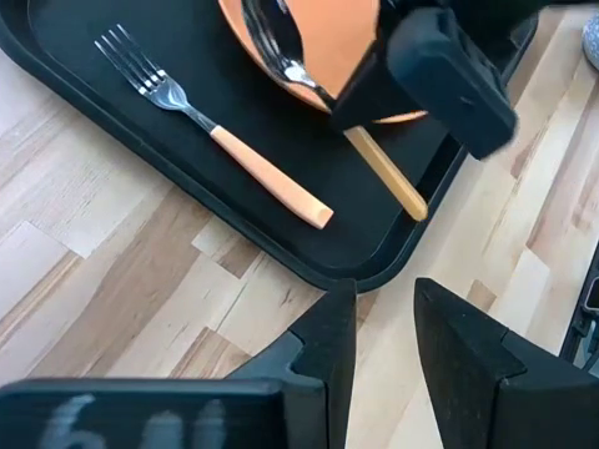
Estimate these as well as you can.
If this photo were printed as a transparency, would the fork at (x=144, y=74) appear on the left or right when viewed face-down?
right
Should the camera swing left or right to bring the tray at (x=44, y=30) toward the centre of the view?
left
